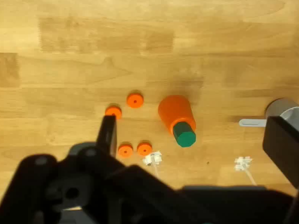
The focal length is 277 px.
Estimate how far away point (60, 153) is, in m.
0.676
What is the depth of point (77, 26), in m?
0.545
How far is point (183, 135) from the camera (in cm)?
53.4
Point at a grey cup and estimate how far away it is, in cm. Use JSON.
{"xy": [297, 118], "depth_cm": 66.9}
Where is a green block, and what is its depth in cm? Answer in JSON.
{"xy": [185, 136], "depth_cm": 53.4}
